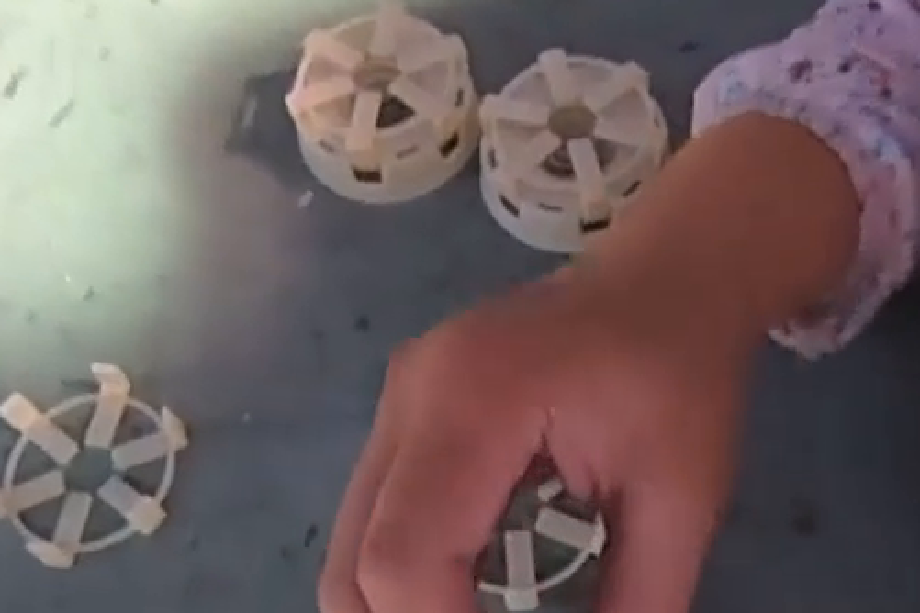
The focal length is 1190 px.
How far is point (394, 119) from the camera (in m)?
0.417
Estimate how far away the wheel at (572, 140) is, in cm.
41.6
